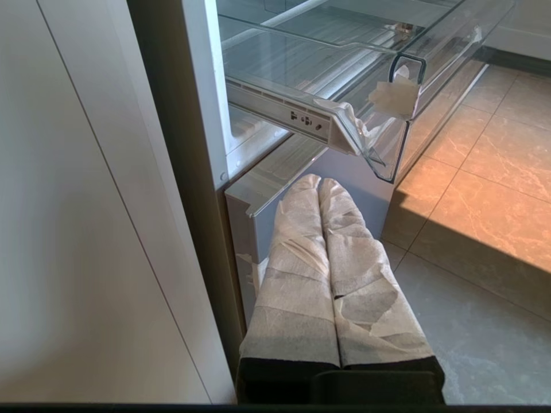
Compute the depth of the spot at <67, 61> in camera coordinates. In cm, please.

28.5

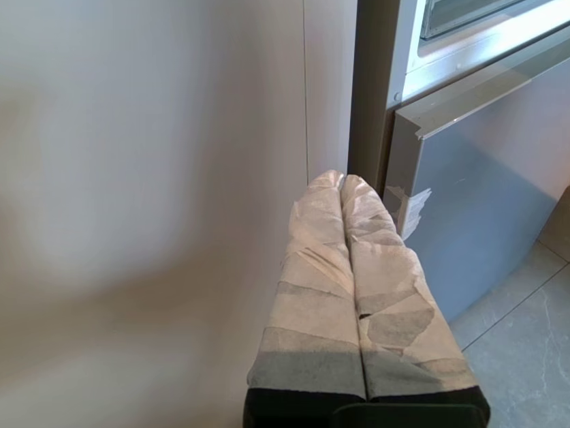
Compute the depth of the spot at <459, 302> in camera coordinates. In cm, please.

109.8

